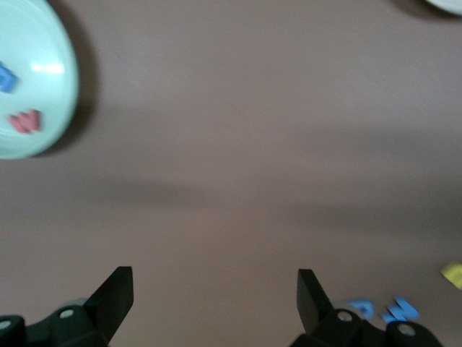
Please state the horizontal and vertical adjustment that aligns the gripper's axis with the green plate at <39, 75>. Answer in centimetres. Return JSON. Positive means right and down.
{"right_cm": -21.2, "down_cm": -16.4}
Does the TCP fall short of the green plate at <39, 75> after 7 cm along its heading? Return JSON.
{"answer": true}
